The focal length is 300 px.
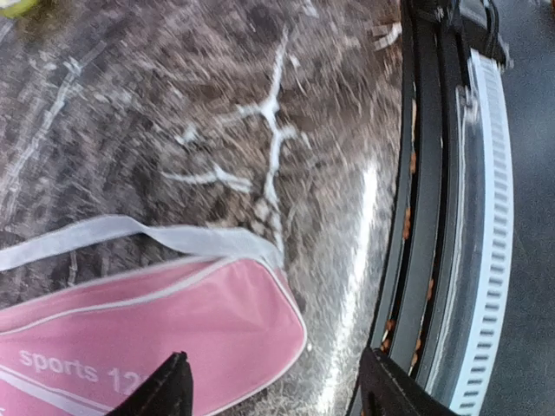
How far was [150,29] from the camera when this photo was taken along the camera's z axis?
258 millimetres

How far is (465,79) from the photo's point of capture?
0.24 metres

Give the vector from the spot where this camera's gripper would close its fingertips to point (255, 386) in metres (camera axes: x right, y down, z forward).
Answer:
(-0.012, 0.059, 0.074)

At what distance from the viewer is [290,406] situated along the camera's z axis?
18.2 cm

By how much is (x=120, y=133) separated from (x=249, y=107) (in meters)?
0.11

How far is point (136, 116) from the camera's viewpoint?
0.23 m

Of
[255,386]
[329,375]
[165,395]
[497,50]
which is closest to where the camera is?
[165,395]

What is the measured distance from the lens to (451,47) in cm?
25.4

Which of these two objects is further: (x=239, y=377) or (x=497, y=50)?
(x=497, y=50)

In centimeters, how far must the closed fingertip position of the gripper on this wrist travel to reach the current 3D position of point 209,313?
9.7

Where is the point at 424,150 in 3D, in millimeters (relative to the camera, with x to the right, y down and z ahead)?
(131, -50, 226)

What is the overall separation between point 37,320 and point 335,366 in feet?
0.78

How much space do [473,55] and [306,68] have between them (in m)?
0.21

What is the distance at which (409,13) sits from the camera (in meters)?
0.27

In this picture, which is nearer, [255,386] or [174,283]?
[255,386]

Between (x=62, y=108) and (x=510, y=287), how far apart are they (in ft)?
1.49

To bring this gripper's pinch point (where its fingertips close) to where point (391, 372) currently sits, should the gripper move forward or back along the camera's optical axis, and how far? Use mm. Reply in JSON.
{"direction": "back", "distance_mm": 21}

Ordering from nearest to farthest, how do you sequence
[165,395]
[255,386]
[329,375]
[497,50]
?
[165,395] → [255,386] → [329,375] → [497,50]

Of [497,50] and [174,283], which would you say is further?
[497,50]

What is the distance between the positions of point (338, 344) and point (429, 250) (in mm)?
100

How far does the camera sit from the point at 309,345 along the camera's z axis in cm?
19.2

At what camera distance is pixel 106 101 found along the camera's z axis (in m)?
0.24

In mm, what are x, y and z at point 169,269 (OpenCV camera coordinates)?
(-70, 42, 196)

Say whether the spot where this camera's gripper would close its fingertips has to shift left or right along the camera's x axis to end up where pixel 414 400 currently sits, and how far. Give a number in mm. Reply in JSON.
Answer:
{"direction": "right", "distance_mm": 33}

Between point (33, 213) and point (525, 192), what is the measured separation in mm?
465

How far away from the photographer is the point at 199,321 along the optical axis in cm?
18.0

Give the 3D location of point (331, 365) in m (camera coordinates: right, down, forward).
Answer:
(0.044, 0.111, 0.189)
